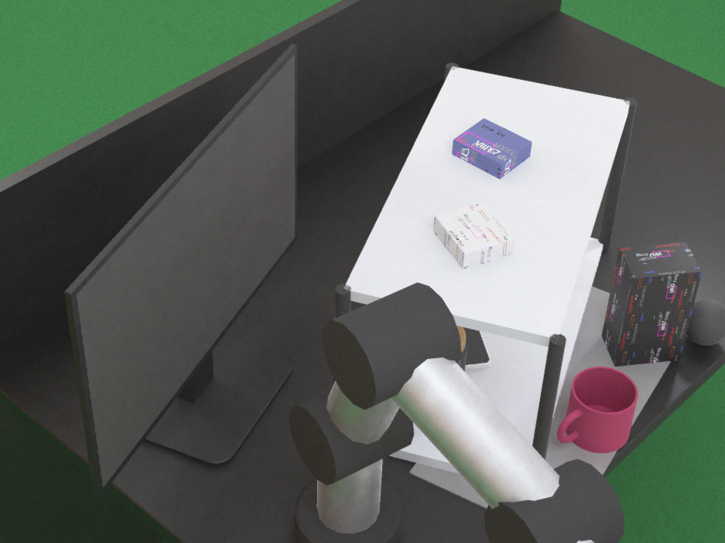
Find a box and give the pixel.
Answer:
[492,148]

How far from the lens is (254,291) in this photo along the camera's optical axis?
199.1 centimetres

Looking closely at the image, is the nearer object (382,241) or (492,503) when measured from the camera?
(492,503)

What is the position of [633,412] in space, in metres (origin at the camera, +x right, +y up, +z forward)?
(0.356, -0.186, 1.874)

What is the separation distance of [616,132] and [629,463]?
0.988 meters

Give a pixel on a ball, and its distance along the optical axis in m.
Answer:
(707, 322), 2.013 m

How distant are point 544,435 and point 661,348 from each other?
0.334 m

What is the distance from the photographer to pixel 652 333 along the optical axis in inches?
78.18

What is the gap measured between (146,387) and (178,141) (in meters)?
0.479

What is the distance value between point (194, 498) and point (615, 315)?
2.090 ft

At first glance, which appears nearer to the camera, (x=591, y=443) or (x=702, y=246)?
(x=591, y=443)

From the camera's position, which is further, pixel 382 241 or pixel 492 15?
pixel 492 15

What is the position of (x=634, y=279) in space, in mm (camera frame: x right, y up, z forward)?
(365, -11, 1909)

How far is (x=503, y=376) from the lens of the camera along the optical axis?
6.481 ft

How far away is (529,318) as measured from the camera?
1684 mm

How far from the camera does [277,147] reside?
1908 mm

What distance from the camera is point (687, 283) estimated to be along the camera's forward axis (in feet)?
6.335

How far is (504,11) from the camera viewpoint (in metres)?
2.608

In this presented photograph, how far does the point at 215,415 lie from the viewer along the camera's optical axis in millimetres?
1916
